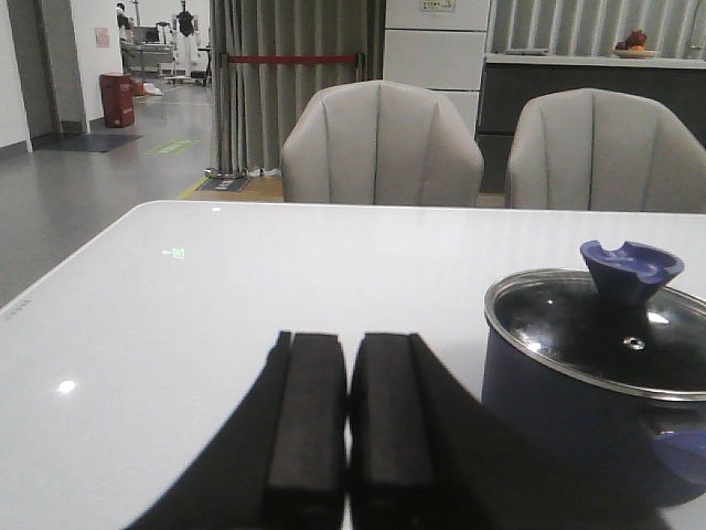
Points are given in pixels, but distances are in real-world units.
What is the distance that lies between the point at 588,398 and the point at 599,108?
118.6 centimetres

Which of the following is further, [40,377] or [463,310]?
[463,310]

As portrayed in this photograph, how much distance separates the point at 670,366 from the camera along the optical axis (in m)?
0.314

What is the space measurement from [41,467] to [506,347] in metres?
0.307

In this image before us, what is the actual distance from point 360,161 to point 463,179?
26.0cm

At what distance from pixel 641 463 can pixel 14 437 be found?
40.0 centimetres

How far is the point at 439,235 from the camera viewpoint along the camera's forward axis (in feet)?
2.561

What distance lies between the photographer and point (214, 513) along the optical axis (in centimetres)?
6.1

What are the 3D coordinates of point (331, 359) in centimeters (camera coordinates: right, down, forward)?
(-0.4, 2.3, 10.3)

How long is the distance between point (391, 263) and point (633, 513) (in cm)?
61.8

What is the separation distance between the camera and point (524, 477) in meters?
0.068

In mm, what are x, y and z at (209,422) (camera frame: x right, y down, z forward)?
(-105, 131, 393)

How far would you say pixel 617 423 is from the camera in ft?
0.999

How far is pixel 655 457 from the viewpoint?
0.304m

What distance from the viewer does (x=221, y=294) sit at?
23.13 inches

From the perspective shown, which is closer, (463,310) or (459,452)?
(459,452)

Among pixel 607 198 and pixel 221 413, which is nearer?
pixel 221 413

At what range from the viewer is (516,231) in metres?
0.811

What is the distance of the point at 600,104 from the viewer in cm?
132.2

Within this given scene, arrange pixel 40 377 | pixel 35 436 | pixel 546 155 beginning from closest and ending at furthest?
pixel 35 436 → pixel 40 377 → pixel 546 155

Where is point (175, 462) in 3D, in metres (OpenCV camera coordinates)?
(-0.117, 0.145, 0.357)

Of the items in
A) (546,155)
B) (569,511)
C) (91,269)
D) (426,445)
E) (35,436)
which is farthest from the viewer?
(546,155)

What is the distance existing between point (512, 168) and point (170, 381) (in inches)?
38.43
